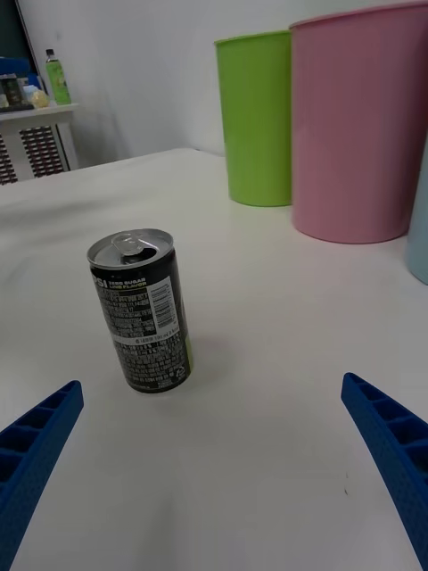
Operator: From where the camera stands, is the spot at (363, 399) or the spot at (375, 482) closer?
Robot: The spot at (363, 399)
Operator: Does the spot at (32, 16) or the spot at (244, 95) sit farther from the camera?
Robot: The spot at (32, 16)
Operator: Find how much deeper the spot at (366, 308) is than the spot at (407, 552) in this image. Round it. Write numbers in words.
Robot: Fifteen centimetres
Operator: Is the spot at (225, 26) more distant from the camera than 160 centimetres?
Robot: Nope
